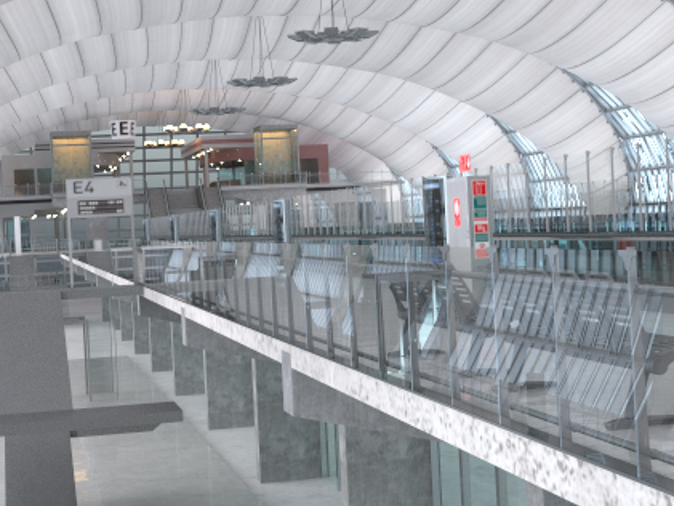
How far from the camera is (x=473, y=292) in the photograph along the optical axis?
8729 millimetres

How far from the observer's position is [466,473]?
23838mm

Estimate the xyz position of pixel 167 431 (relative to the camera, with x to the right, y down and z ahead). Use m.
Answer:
(-5.26, 5.54, 44.54)

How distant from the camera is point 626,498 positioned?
21.8 ft

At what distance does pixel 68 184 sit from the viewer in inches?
1344

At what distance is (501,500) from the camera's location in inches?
866

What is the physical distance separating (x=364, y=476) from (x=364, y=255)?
575 inches

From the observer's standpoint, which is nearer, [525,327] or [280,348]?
[525,327]

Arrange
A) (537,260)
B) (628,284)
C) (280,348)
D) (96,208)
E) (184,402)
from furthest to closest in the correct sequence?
(184,402) → (96,208) → (280,348) → (537,260) → (628,284)

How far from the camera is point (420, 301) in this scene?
992 centimetres

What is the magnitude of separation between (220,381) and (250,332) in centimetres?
2771

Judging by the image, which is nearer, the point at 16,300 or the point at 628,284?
the point at 628,284

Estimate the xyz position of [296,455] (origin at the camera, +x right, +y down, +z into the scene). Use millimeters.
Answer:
(-983, 5018, 35445)

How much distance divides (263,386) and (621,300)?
29.0 m

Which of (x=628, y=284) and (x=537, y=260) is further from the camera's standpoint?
(x=537, y=260)

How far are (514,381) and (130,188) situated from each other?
89.1 ft

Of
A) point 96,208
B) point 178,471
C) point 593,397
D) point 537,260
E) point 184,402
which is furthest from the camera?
point 184,402

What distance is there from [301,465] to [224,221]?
1171 inches

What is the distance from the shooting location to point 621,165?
21.5 meters

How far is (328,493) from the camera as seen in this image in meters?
33.4

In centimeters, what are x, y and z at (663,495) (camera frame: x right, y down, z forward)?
(144, 107, 626)

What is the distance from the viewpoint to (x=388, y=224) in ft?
117

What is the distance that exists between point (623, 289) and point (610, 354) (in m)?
0.37
